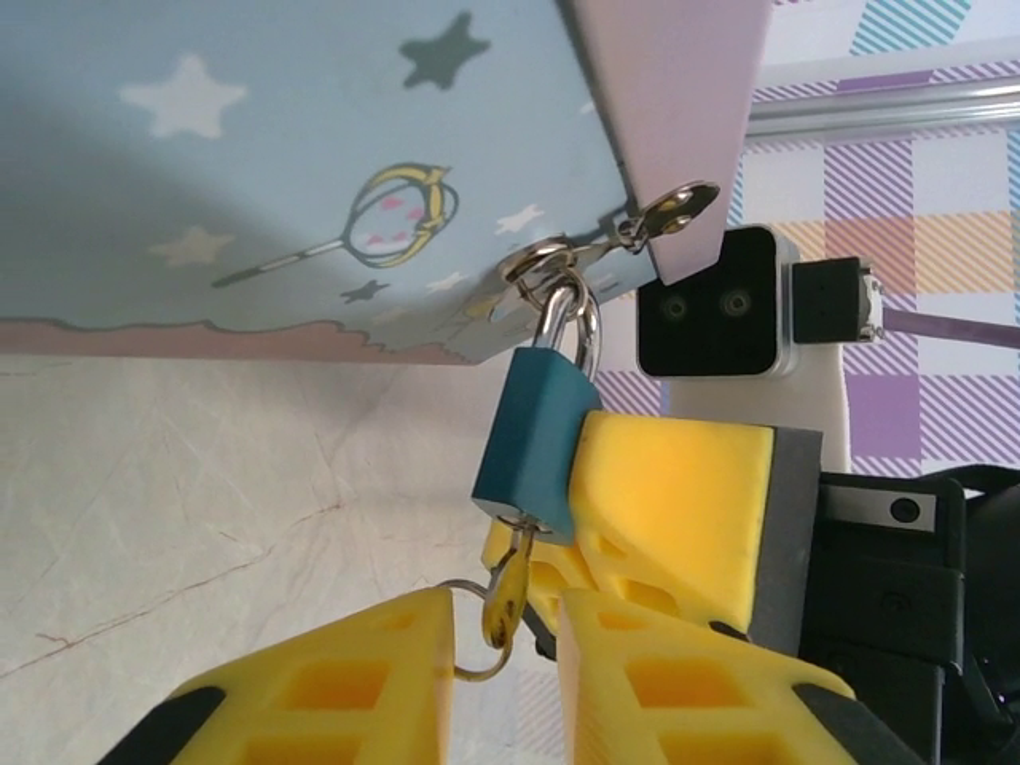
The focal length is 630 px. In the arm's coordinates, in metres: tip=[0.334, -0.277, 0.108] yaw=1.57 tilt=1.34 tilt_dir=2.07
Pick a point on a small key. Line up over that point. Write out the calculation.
Small key: at (507, 590)
Going straight down, the gripper lands at: (43, 579)
Error right in the picture: about -0.003 m
Error up in the picture: about 0.005 m
Picture right, in the arm's axes = (cos(yaw), sin(yaw)) = (cos(1.57), sin(1.57)) = (0.001, 1.000)
Picture up, in the arm's axes = (-sin(yaw), cos(yaw)) = (-1.000, 0.001)
Move = error right * picture right + error up * picture up = -0.003 * (0.001, 1.000) + 0.005 * (-1.000, 0.001) = (-0.005, -0.003) m
Target = tip + move = (0.334, -0.277) + (-0.005, -0.003) = (0.329, -0.280) m
Distance to move = sqrt((-0.005)^2 + (-0.003)^2) = 0.006 m
Lined up before the move (within 0.02 m)? 0.006 < 0.02, so yes
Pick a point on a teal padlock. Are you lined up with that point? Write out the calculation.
Teal padlock: at (537, 439)
Going straight down, the gripper lands at: (43, 579)
Error right in the picture: about -0.005 m, ignoring height (the point only appears right of the landing spot because of the viewpoint)
Error up in the picture: about 0.028 m
Picture right, in the arm's axes = (cos(yaw), sin(yaw)) = (cos(1.57), sin(1.57)) = (0.001, 1.000)
Picture up, in the arm's axes = (-sin(yaw), cos(yaw)) = (-1.000, 0.001)
Move = error right * picture right + error up * picture up = -0.005 * (0.001, 1.000) + 0.028 * (-1.000, 0.001) = (-0.028, -0.005) m
Target = tip + move = (0.334, -0.277) + (-0.028, -0.005) = (0.306, -0.282) m
Distance to move = sqrt((-0.028)^2 + (-0.005)^2) = 0.028 m
Lined up (within 0.02 m)? 0.028 >= 0.02, so no
